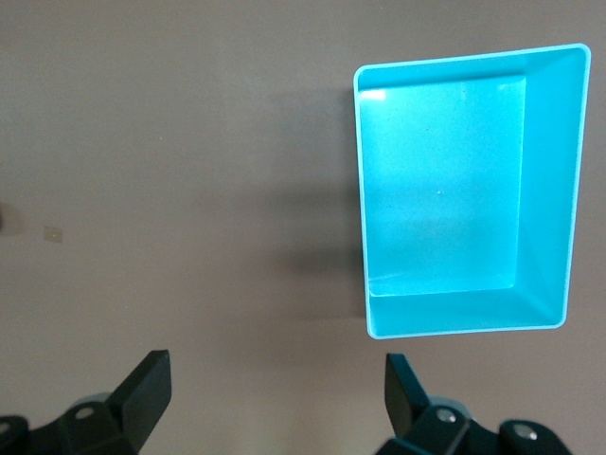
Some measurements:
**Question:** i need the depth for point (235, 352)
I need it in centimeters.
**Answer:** Roughly 58.3cm from the viewpoint.

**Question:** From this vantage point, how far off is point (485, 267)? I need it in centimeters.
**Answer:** The depth is 53.1cm.

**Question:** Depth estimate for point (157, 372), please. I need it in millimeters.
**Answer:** Somewhere near 137mm.

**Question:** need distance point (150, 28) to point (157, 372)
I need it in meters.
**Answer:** About 0.485m.

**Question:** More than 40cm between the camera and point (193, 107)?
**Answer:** Yes.

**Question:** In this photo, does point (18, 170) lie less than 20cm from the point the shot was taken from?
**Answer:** No.

